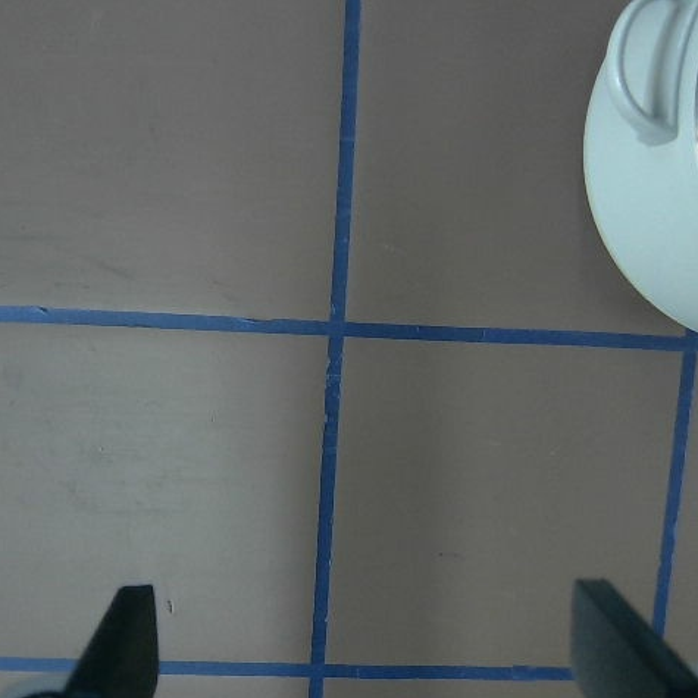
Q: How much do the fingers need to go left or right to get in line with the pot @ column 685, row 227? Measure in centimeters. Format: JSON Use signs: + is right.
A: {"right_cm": 17.4}
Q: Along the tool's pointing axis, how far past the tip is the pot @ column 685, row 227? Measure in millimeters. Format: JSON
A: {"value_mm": 182}
